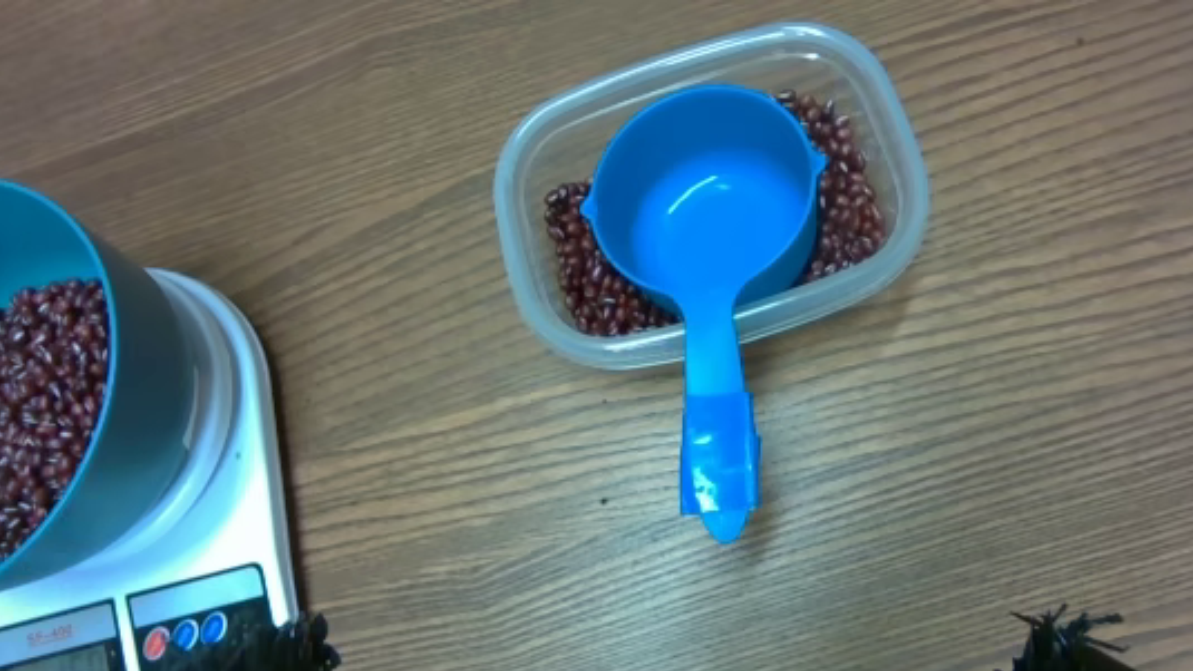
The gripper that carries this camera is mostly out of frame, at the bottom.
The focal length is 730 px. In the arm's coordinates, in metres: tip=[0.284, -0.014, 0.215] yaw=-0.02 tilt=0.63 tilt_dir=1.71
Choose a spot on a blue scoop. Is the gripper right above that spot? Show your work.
Blue scoop: at (707, 201)
Where the gripper would land: (728, 577)
Error right in the image: about -0.007 m
Error up in the image: about 0.160 m
Image right, in the arm's axes = (cos(yaw), sin(yaw)) = (cos(-0.02), sin(-0.02)) = (1.000, -0.020)
Image up, in the arm's axes = (-sin(yaw), cos(yaw)) = (0.020, 1.000)
Move = error right * image right + error up * image up = -0.007 * (1.000, -0.020) + 0.160 * (0.020, 1.000) = (-0.004, 0.160) m
Target = tip + move = (0.284, -0.014) + (-0.004, 0.160) = (0.280, 0.146) m
Distance to move = sqrt((-0.004)^2 + 0.160^2) = 0.160 m
Lined up (within 0.02 m)? 0.160 >= 0.02, so no
